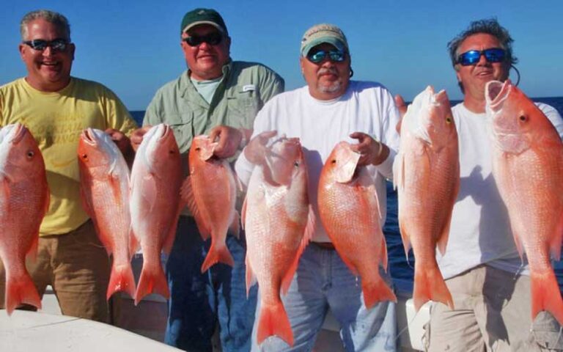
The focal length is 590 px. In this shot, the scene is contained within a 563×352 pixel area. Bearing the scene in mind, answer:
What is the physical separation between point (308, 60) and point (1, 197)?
2168 millimetres

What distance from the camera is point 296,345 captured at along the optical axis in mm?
3850

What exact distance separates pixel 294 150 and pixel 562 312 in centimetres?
171

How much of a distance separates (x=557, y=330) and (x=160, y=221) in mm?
2560

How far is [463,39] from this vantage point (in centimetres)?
382

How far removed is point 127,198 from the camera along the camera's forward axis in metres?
3.97

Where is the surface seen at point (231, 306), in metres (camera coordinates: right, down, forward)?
(-0.38, 0.98, 4.44)

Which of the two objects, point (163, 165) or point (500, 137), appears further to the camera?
point (163, 165)

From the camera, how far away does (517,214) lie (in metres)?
3.32

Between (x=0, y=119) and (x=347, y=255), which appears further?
(x=0, y=119)

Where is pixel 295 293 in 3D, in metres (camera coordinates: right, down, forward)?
(0.09, 0.76, 3.81)

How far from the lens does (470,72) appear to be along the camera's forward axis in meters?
3.68

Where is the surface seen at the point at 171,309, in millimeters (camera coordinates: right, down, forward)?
(-857, 1046, 4641)

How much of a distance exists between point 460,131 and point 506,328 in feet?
4.09

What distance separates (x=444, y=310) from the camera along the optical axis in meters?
3.81

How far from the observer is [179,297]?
4.61 meters

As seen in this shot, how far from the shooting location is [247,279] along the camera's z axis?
12.3 ft

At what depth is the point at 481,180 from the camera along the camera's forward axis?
3611 mm

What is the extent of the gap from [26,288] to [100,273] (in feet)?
2.38

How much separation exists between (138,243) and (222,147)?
88 centimetres

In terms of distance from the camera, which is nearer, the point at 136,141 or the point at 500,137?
the point at 500,137
